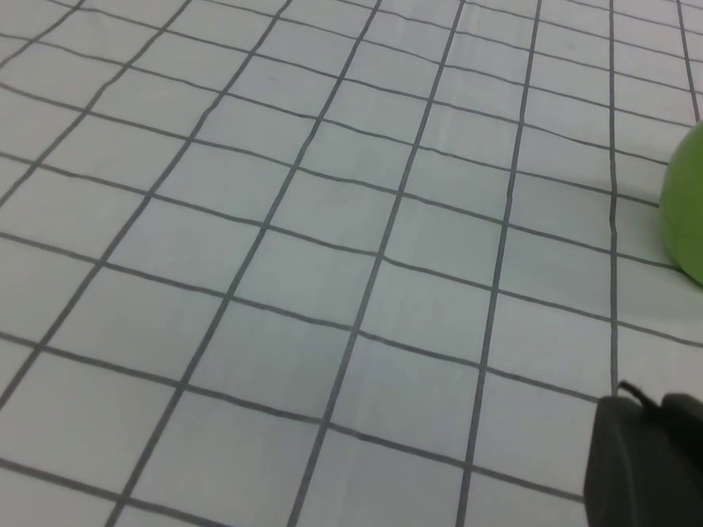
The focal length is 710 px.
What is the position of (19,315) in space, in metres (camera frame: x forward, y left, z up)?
(0.238, 0.109, -0.017)

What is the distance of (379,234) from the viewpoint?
0.289 metres

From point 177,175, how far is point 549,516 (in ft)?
0.625

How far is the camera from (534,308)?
27.3cm

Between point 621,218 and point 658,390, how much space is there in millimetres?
93

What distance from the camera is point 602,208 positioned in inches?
12.68

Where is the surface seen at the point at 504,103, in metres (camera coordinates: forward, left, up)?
(0.370, -0.079, 0.083)

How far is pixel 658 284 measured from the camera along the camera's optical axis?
293mm

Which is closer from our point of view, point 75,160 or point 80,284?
point 80,284

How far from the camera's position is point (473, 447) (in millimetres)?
227

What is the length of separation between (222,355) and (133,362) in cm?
2.8

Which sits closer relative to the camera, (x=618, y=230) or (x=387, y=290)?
(x=387, y=290)

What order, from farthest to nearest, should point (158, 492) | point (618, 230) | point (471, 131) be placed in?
point (471, 131) → point (618, 230) → point (158, 492)

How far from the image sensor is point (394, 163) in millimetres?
322

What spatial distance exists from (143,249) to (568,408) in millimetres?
162

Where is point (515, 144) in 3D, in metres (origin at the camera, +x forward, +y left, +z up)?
(0.346, -0.080, 0.058)

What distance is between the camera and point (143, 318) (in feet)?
0.800

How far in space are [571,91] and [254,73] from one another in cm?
17.1

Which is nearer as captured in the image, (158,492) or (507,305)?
(158,492)

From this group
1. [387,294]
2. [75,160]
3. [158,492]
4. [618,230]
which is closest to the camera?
[158,492]

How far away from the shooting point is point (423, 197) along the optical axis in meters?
0.308

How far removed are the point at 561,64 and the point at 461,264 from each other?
0.610 feet

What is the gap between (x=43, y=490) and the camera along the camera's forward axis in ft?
0.658
